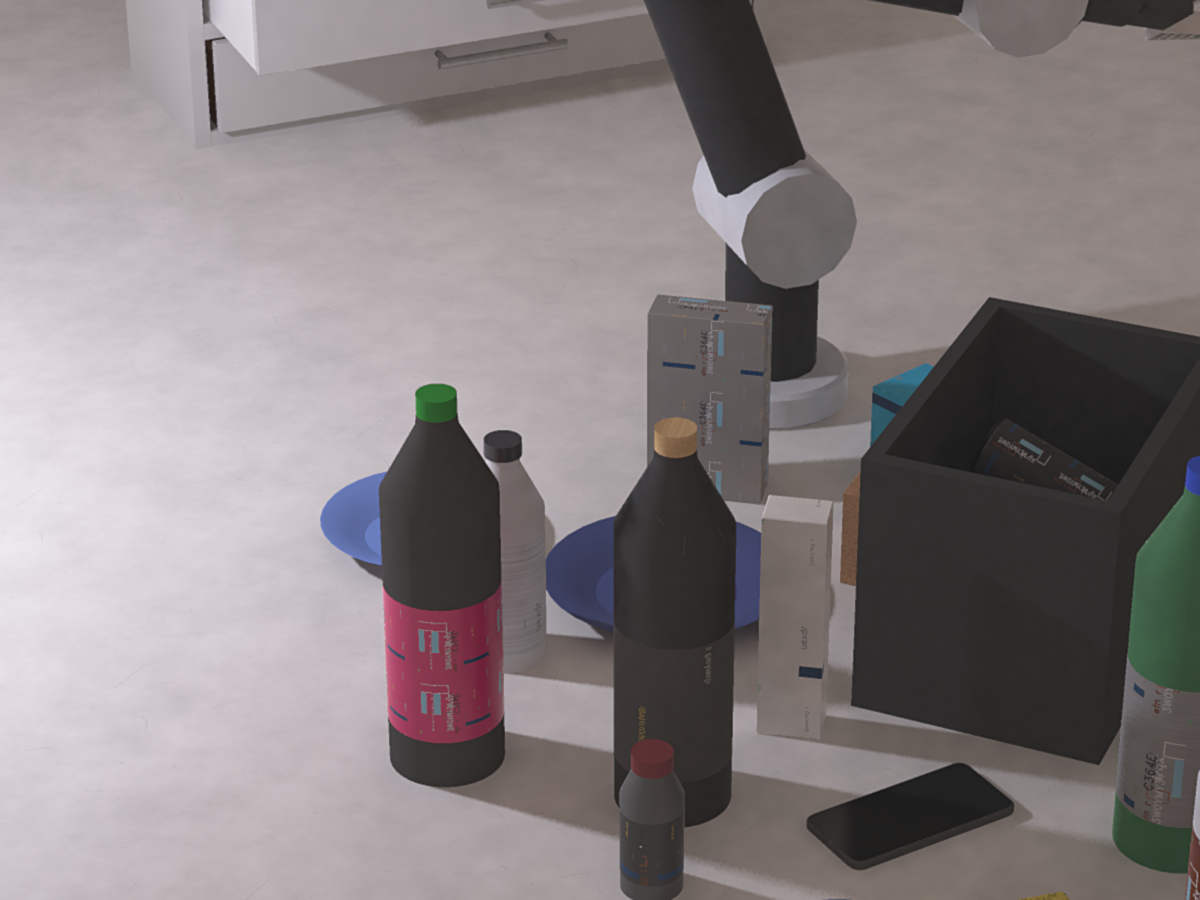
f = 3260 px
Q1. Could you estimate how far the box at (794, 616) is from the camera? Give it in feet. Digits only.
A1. 8.0

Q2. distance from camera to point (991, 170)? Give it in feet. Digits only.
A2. 11.3

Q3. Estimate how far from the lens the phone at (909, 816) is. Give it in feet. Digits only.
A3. 7.8

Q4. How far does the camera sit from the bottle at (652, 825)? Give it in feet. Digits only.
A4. 7.5

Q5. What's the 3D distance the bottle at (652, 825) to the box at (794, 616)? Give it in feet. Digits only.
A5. 0.8

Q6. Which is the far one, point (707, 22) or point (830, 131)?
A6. point (830, 131)

